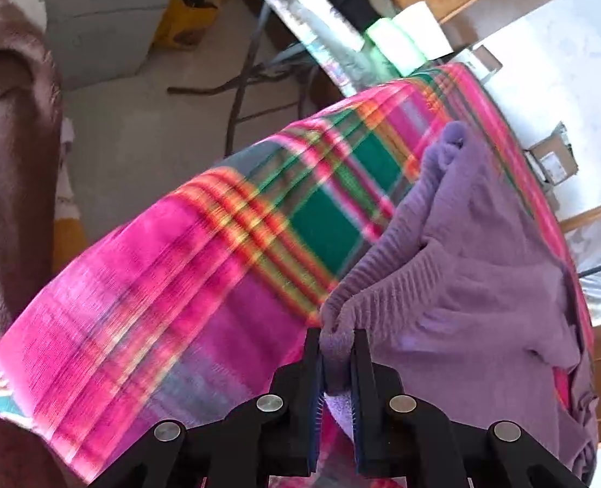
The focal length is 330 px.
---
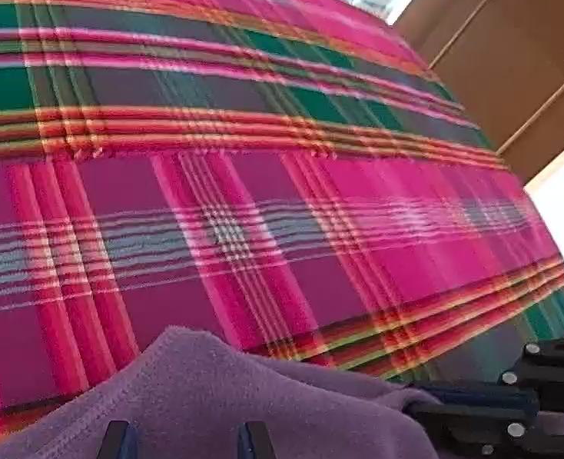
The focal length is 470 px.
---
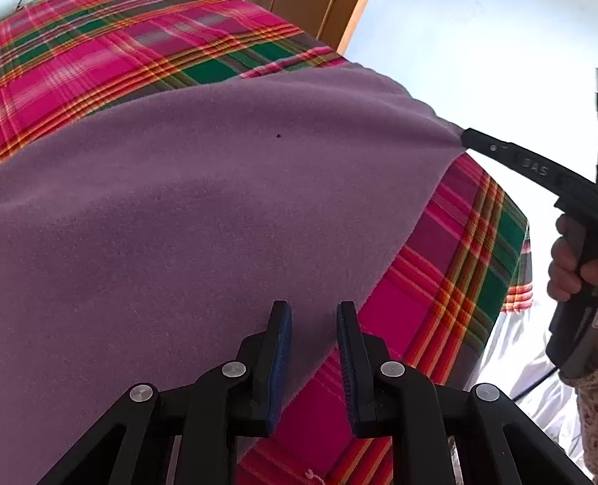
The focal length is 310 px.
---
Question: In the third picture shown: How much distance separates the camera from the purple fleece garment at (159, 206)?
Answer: 5 inches.

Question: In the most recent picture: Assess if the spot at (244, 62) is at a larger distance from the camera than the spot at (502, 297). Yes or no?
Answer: Yes.

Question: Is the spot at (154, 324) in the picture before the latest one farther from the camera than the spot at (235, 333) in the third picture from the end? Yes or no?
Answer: Yes.

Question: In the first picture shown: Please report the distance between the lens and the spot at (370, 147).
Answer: 8 inches.

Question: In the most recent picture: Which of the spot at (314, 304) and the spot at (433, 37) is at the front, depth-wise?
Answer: The spot at (314, 304).

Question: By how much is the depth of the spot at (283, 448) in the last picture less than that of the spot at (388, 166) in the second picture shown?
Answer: 8 inches.

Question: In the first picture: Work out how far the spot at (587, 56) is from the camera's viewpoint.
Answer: 34 inches.

